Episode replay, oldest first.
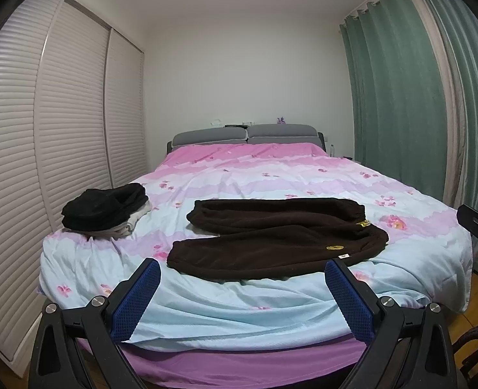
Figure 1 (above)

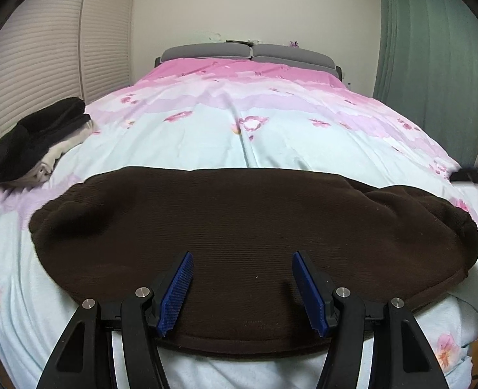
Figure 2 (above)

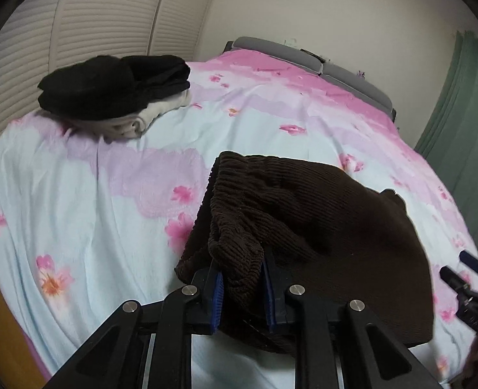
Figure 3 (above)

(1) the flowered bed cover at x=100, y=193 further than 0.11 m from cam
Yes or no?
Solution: yes
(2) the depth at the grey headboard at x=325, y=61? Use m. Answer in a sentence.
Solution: The depth is 1.58 m.
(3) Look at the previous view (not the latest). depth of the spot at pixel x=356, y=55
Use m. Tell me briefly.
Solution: Around 1.61 m.
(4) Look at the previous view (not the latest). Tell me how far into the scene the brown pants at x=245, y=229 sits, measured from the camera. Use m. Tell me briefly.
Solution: Maybe 0.15 m.
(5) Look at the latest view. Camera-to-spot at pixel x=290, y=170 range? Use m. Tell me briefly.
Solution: Estimated at 0.13 m.
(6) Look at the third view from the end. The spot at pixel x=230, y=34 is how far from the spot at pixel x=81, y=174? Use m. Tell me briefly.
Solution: About 2.52 m apart.
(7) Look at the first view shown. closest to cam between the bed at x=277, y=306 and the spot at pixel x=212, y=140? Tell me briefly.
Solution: The bed at x=277, y=306, by the look of it.
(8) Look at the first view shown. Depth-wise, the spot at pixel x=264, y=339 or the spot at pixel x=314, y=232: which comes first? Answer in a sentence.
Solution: The spot at pixel x=264, y=339 is closer.
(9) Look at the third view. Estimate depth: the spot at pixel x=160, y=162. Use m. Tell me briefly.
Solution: Maybe 0.27 m.
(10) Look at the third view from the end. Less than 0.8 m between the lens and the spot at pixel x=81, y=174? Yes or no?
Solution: no
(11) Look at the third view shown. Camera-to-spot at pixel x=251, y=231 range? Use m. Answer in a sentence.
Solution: That's 0.11 m.
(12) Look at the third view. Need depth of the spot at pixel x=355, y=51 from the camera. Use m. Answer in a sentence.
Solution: I'd estimate 1.46 m.
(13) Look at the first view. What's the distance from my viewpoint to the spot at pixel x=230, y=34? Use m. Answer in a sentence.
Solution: It's 2.11 m away.
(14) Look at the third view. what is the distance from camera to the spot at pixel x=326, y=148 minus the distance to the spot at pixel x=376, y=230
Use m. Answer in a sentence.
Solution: It's 0.28 m farther away.
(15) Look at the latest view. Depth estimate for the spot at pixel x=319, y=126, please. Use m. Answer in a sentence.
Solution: The camera is 0.50 m from the spot at pixel x=319, y=126.
